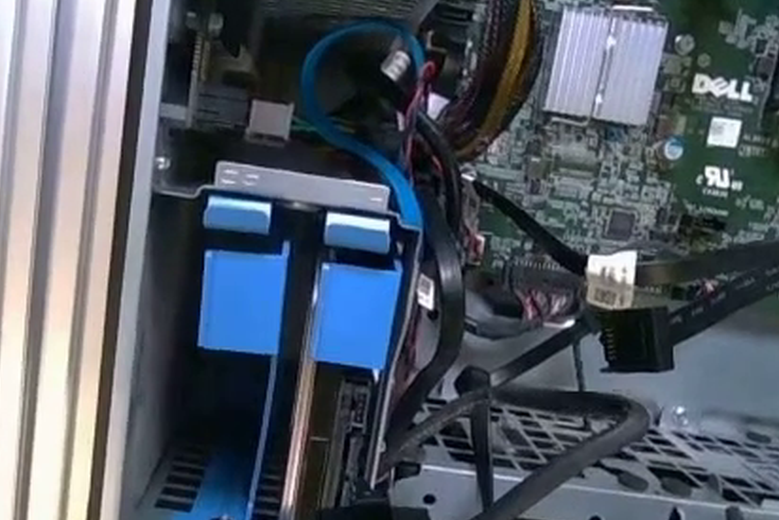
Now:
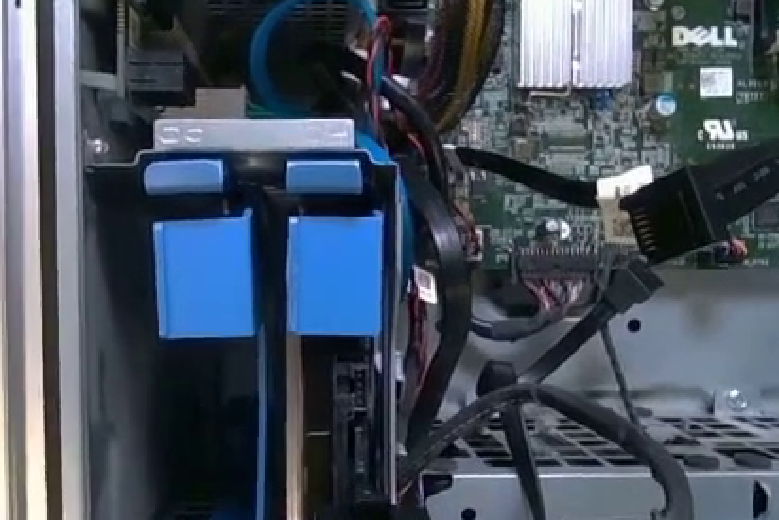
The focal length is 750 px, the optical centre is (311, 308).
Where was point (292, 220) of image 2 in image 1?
[324, 265]
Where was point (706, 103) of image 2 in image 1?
[711, 150]
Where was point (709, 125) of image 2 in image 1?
[709, 171]
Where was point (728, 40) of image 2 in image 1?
[744, 94]
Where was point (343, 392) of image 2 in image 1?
[345, 408]
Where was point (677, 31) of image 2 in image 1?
[699, 78]
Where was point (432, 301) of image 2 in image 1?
[428, 307]
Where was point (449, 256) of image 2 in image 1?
[450, 289]
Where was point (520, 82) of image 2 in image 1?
[545, 106]
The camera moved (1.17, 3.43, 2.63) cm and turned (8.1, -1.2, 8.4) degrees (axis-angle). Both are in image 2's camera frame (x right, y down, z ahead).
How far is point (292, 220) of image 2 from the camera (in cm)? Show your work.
In image 1: (324, 265)
Lens distortion: small
Without the rotation = (324, 265) rotated by (-8.1, 1.2, -8.4) degrees = (341, 368)
Shift in y = 368 - 220 = 148 px
Pixels from centre = 368 - 308 = 60 px
Depth = (focal length * move down - pixels from centre * move ahead) / shift = (750 * 3.43 - 60 * 2.63) / 148 = (2572.5 - 157.8) / 148 = 2414.7 / 148 = 16.3 cm
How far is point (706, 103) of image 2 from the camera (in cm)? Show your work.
In image 1: (711, 150)
Lens distortion: small
Without the rotation = (711, 150) rotated by (-8.1, 1.2, -8.4) degrees = (702, 200)
Shift in y = 200 - 103 = 97 px
Pixels from centre = 200 - 308 = -108 px
Depth = (focal length * move down - pixels from centre * move ahead) / shift = (750 * 3.43 - (-108) * 2.63) / 97 = (2572.5 - (-284.04)) / 97 = 2856.54 / 97 = 29.4 cm
